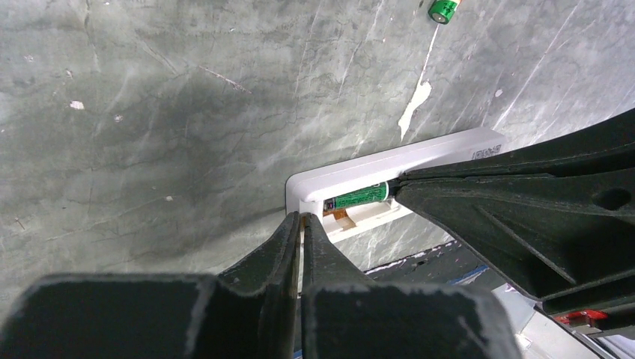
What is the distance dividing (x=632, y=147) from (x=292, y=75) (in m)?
0.126

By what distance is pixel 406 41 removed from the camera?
15.3 centimetres

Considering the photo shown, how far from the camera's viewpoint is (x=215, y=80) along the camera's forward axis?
0.376 ft

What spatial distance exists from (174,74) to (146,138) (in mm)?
24

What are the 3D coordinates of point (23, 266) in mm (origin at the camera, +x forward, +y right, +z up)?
(110, -101, -29)

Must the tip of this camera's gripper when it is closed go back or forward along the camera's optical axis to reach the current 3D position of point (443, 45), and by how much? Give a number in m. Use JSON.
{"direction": "forward", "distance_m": 0.019}

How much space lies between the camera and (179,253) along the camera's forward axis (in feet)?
0.463

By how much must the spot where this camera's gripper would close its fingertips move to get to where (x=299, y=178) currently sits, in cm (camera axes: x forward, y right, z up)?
(0.3, -0.2, 1.9)

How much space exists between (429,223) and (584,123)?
231 millimetres

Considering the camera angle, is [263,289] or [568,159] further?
[568,159]

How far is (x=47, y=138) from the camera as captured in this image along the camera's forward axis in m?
0.096

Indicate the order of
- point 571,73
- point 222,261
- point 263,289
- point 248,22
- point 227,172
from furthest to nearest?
point 571,73, point 222,261, point 227,172, point 248,22, point 263,289

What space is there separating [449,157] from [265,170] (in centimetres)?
10.5

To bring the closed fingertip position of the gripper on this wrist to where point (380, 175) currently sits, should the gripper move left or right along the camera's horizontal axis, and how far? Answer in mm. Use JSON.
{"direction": "right", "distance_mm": 37}

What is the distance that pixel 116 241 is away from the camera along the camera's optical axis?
123 millimetres

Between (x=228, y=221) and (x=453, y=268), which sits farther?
(x=453, y=268)

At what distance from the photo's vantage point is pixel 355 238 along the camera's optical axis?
0.684ft

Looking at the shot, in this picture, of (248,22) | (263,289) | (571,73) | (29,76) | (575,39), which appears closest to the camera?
(263,289)

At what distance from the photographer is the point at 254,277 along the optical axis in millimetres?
76

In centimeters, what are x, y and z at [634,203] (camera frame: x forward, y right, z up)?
(10.0, 10.0, -0.7)

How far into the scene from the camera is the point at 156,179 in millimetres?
120

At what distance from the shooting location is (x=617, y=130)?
11.9 centimetres

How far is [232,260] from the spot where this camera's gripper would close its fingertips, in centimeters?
4.4

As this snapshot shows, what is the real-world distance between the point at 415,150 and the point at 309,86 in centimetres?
7.4

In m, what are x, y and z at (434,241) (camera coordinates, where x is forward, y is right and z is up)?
(0.276, 0.101, -0.051)

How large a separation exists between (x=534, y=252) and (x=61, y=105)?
0.585 feet

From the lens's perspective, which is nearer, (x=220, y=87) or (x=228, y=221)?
(x=220, y=87)
